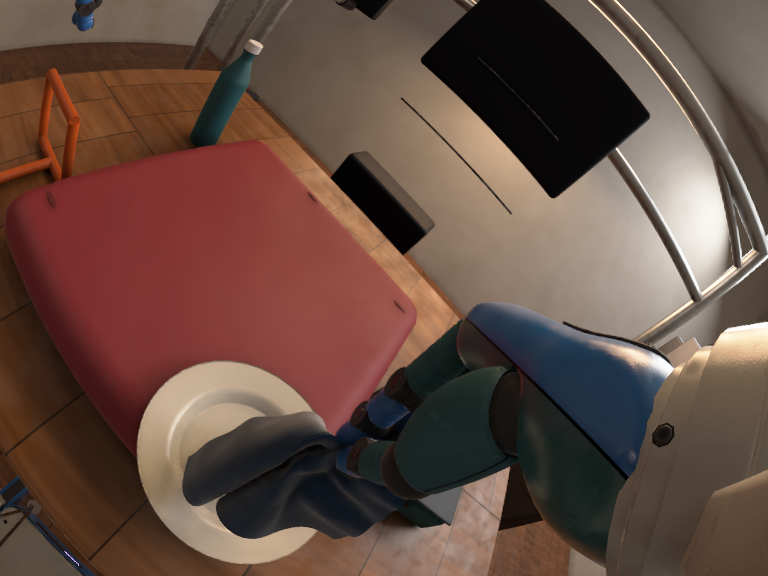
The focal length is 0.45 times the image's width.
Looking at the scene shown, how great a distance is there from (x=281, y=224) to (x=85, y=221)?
0.882ft

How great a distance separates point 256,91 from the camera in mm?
2473

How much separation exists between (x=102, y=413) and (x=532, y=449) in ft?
1.070

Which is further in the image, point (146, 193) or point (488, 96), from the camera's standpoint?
point (488, 96)

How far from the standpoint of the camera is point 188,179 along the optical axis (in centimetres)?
39.8

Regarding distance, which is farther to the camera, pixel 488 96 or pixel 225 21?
pixel 225 21

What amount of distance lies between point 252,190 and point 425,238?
2.087 meters

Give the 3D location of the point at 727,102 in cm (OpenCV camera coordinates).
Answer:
(222.5, -120.1, 123.0)

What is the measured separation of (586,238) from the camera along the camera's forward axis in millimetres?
2040

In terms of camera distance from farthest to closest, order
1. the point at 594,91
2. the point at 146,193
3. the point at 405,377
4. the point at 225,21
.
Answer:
the point at 225,21, the point at 594,91, the point at 146,193, the point at 405,377

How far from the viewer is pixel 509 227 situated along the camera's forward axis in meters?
2.225

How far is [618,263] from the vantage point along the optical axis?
2.007 meters

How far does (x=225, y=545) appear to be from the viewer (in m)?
0.193

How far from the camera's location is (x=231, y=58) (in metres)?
1.740

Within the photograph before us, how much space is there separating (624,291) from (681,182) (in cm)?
87.0

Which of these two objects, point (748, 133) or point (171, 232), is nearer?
point (171, 232)

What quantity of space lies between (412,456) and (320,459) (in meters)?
0.083

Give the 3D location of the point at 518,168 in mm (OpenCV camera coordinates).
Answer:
(864, -768, 2042)

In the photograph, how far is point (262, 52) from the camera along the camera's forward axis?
7.552ft

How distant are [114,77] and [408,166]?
2017 mm

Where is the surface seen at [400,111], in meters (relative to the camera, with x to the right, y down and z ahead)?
(0.112, -1.200, 2.166)

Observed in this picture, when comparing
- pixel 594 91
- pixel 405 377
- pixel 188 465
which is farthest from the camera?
pixel 594 91

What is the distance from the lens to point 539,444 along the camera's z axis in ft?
0.199
